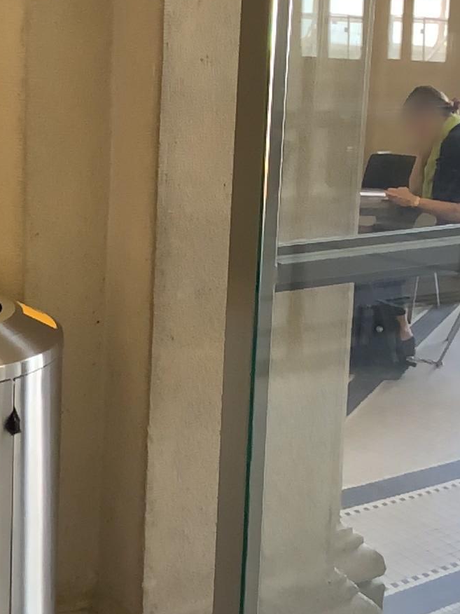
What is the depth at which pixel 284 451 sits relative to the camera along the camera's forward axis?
254 centimetres

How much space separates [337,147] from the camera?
8.07 ft

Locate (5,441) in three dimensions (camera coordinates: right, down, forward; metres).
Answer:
(-0.38, 0.23, 1.89)

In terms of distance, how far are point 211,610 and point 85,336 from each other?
617mm

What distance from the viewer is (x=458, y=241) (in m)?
2.17

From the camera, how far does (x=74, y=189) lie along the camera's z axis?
90.6 inches

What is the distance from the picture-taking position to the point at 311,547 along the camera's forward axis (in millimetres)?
2692

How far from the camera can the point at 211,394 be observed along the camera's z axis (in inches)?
92.9

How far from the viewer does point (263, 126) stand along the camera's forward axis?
5.62 ft

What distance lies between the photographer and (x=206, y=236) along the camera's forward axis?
2286 mm

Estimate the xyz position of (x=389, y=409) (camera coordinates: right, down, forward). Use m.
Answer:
(0.64, 0.41, 4.67)

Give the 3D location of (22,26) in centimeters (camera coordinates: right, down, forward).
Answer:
(-41, -56, 217)

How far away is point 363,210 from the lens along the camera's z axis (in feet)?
8.30
